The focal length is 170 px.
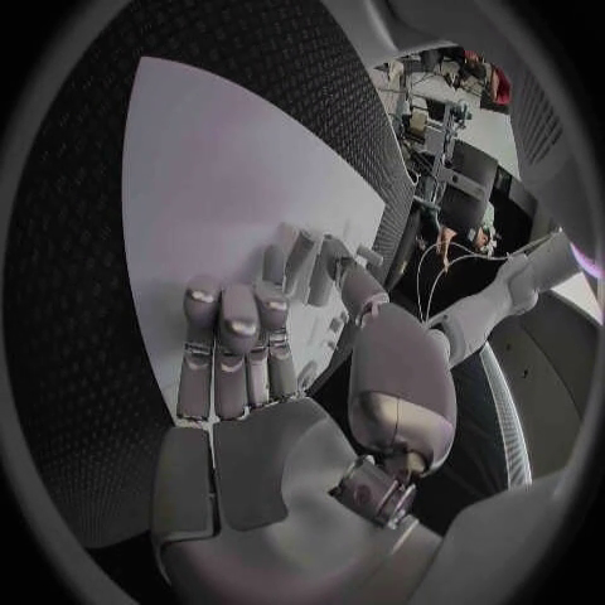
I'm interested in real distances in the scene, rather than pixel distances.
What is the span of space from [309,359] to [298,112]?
31.0cm

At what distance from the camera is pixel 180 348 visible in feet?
0.362

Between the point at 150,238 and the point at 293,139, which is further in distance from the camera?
the point at 293,139

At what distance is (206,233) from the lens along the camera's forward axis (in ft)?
0.312

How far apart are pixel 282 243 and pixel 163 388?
147mm

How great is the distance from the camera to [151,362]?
94 mm

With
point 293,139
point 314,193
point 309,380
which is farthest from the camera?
point 309,380

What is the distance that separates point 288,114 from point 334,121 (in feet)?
0.208

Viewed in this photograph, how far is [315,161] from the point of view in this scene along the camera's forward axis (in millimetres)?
135

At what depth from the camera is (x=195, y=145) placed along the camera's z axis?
2.67 inches

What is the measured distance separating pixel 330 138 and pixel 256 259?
0.414ft

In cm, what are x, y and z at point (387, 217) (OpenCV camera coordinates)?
(21.9, -16.6, 36.3)

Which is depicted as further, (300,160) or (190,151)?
(300,160)

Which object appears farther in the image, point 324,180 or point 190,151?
point 324,180

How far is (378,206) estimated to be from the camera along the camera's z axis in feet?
0.944

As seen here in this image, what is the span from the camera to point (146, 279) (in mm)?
76

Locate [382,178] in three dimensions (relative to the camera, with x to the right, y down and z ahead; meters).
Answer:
(0.157, -0.184, 0.261)

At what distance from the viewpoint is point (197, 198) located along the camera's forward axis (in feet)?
0.269

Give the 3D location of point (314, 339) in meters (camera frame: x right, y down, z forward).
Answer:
(0.029, 0.054, 0.298)

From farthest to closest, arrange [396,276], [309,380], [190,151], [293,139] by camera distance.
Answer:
1. [396,276]
2. [309,380]
3. [293,139]
4. [190,151]

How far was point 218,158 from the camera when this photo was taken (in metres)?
0.080

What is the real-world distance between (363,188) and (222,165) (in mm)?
205

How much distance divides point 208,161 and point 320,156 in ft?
0.343
